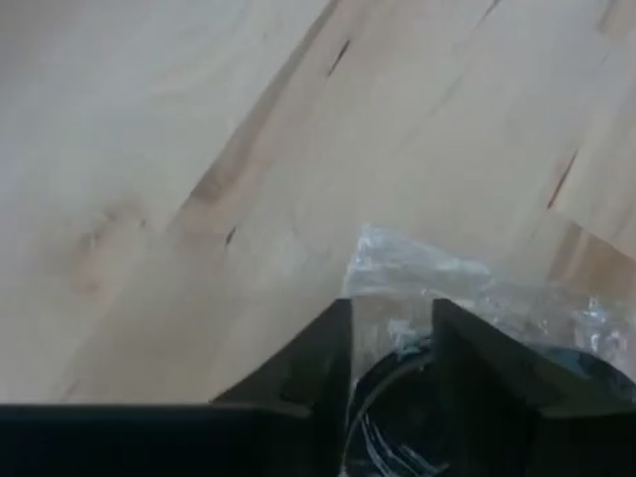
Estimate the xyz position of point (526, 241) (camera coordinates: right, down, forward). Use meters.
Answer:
(0.062, 0.001, 0.122)

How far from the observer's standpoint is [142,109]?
13.1 centimetres

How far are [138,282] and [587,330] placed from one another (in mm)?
129

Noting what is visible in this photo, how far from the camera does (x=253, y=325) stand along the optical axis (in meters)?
0.121

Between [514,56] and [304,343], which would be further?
[514,56]

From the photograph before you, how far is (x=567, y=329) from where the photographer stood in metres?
0.118

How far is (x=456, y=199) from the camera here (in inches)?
4.91

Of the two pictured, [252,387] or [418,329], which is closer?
[252,387]

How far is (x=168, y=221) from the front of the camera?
4.96 inches

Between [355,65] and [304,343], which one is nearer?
[304,343]

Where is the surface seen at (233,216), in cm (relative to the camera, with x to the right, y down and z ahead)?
(-2.4, -0.6, 12.6)

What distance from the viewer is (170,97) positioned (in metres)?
0.132

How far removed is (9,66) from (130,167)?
47mm

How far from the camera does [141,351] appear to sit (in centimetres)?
12.1

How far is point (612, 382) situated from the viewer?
0.112 m

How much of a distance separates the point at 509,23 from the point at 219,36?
0.092 m

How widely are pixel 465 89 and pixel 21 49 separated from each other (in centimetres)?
13.3
